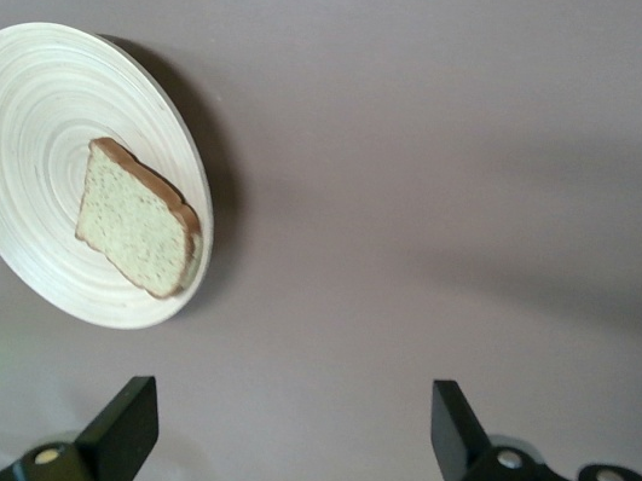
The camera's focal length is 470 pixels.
(1) Relative move from jaws to the plate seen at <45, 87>, in centimetres? Number only. Positive means left and down and forward.
Solution: (25.5, -15.1, 29.6)
(2) Vertical offset of the bread seen at <134, 218> w.r.t. gripper axis, end-effector frame. Answer in centimetres. Number only. Use signs: + is down.
Solution: -2.9
(3) Relative to the gripper, how far over to the left or right is the bread seen at <134, 218>, in centimetres? Number only. Positive means left.
Solution: 16.9
(4) how far ahead of the gripper tips is the bread seen at <134, 218> along its axis
Answer in centimetres. Number only.
Solution: 27.9
